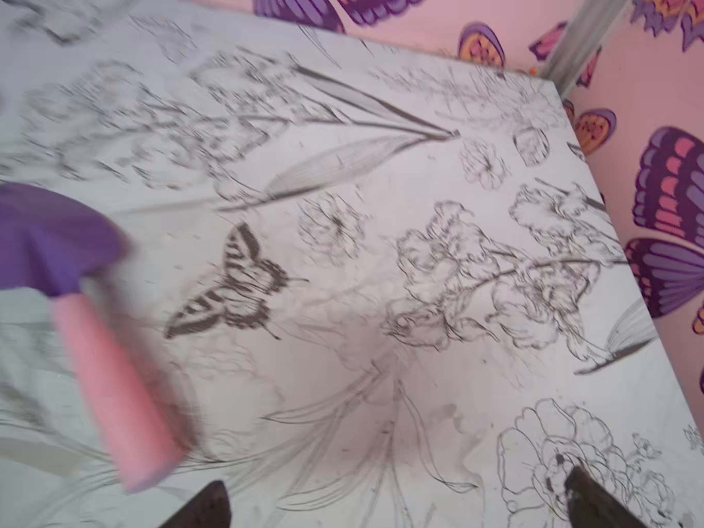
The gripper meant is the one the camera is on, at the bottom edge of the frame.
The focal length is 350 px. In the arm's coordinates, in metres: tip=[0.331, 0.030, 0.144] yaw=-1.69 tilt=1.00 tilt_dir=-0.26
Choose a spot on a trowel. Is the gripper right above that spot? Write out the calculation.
Trowel: at (74, 320)
Going straight down, the gripper lands at: (353, 508)
Offset right in the picture ≈ -0.155 m
Offset up in the picture ≈ 0.077 m
Picture right, in the arm's axes = (cos(yaw), sin(yaw)) = (cos(-1.69), sin(-1.69)) = (-0.119, -0.993)
Picture up, in the arm's axes = (-sin(yaw), cos(yaw)) = (0.993, -0.119)
Move = offset right × picture right + offset up × picture up = -0.155 × (-0.119, -0.993) + 0.077 × (0.993, -0.119) = (0.095, 0.145) m
Goal = tip + move = (0.331, 0.030) + (0.095, 0.145) = (0.426, 0.175) m
Distance to move = √(0.095² + 0.145²) = 0.173 m
Lined up (within 0.02 m)? 0.173 ≥ 0.02, so no
